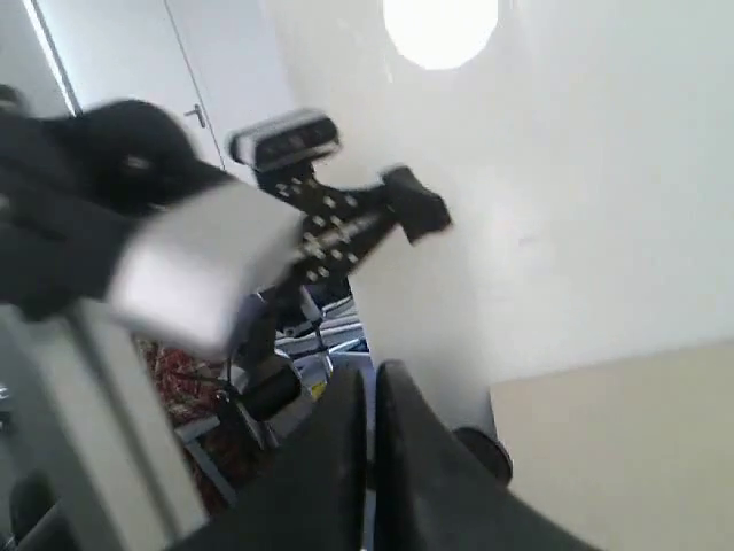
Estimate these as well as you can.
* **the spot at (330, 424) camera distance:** 9.1 cm.
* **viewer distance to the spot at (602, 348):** 94.0 cm.
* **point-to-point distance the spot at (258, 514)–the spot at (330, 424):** 2.5 cm.
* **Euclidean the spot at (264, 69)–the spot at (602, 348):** 268.2 cm.
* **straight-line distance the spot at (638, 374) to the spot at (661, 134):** 36.5 cm.
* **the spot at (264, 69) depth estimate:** 315.6 cm.
